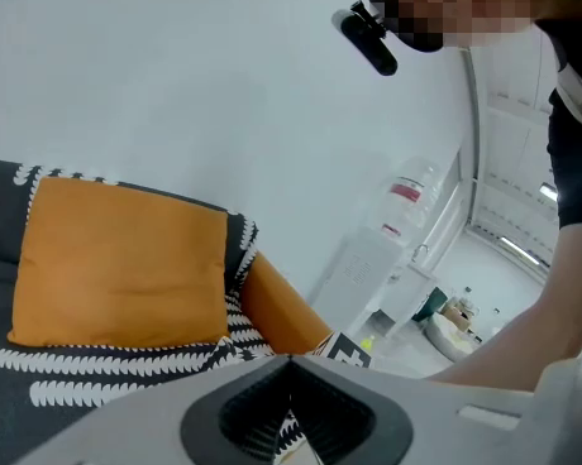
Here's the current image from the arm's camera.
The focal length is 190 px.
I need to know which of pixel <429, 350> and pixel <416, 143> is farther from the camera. pixel <429, 350>
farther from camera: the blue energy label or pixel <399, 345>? not found
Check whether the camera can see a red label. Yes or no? yes
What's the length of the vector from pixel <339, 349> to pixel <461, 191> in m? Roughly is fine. 4.5 m
